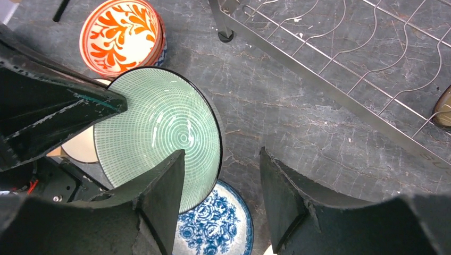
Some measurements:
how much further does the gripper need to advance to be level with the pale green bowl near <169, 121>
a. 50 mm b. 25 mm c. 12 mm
a.
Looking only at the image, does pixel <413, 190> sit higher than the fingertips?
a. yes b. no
b.
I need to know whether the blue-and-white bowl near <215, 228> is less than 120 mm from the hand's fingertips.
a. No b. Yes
a.
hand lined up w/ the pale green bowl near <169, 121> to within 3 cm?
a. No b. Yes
a.
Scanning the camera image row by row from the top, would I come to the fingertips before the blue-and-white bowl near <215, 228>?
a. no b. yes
b.
